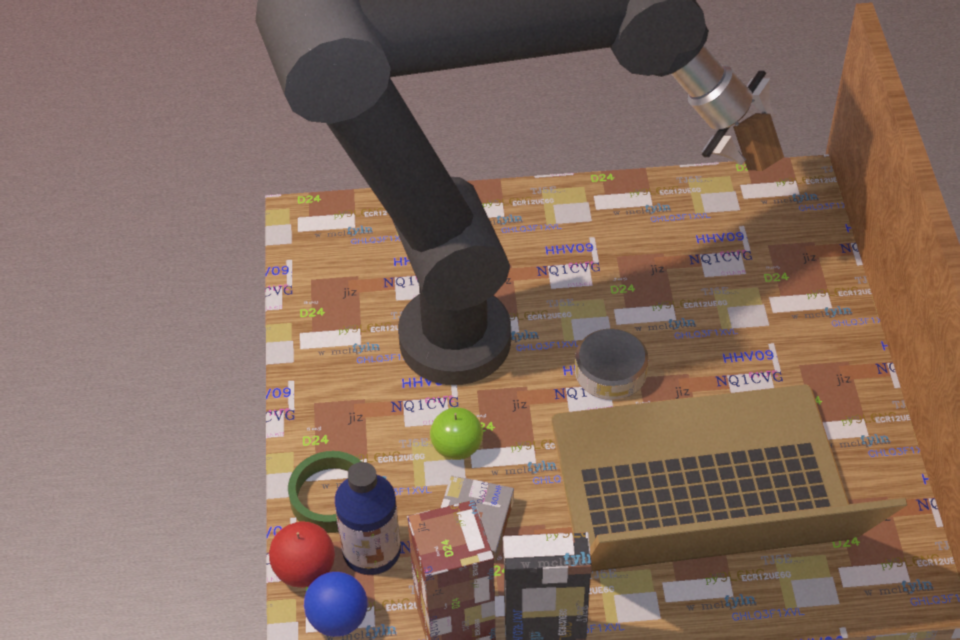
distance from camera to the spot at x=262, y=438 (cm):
271
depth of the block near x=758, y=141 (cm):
188
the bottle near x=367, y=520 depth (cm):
171
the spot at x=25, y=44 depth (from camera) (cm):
333
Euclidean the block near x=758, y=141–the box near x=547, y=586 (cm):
59
